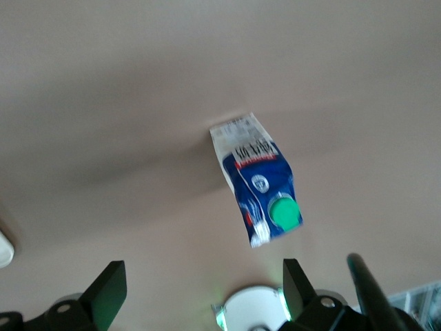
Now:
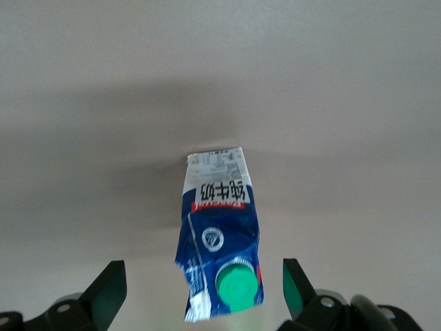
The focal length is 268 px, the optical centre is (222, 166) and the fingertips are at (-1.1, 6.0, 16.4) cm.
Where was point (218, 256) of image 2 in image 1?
[267, 194]
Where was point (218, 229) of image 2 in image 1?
[261, 176]
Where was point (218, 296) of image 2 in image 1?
[272, 222]
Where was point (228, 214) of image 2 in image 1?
[265, 164]
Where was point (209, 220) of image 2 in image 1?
[253, 171]
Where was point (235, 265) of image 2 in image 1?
[280, 198]
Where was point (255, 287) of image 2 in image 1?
[297, 211]
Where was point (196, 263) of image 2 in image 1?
[254, 201]
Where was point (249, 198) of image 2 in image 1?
[276, 150]
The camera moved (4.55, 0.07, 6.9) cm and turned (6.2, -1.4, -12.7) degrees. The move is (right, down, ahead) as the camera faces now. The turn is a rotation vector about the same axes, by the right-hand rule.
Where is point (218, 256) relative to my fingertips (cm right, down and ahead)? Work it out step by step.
In image 1: (267, 194)
Lens distortion: small
Corrected for the turn = (267, 194) rotated by (-6.2, 1.4, 12.7) degrees = (264, 234)
Parallax in x = 264 - 218 = 46 px
Pixels from centre = 264 - 222 = 42 px
Depth = (focal length * move right - pixels from centre * move ahead) / parallax = (268 * 4.55 - 42 * 6.9) / 46 = (1219.4 - 289.8) / 46 = 929.6 / 46 = 20.2 cm
Right of the camera = (x - centre x) * depth / focal length = (218 - 222) * 20.2 / 268 = -0.3 cm
Down from the camera = (y - centre y) * depth / focal length = (256 - 166) * 20.2 / 268 = 6.8 cm
Offset = (right, down, depth) - fingertips = (-0.3, 6.8, 20.2) - (-1.1, 6.0, 16.4) = (0.8, 0.8, 3.8) cm
Would closing now pinch that exact spot? no
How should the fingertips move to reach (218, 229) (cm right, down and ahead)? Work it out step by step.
In image 1: (261, 176)
Lens distortion: small
Corrected for the turn = (261, 176) rotated by (-6.2, 1.4, 12.7) degrees = (262, 214)
Parallax in x = 262 - 218 = 44 px
Pixels from centre = 262 - 222 = 40 px
Depth = (focal length * move right - pixels from centre * move ahead) / parallax = (268 * 4.55 - 40 * 6.9) / 44 = (1219.4 - 276) / 44 = 943.4 / 44 = 21.4 cm
Right of the camera = (x - centre x) * depth / focal length = (218 - 222) * 21.4 / 268 = -0.3 cm
Down from the camera = (y - centre y) * depth / focal length = (229 - 166) * 21.4 / 268 = 5.0 cm
Offset = (right, down, depth) - fingertips = (-0.3, 5.0, 21.4) - (-1.1, 6.0, 16.4) = (0.8, -1.0, 5.0) cm
Would closing now pinch that exact spot? no
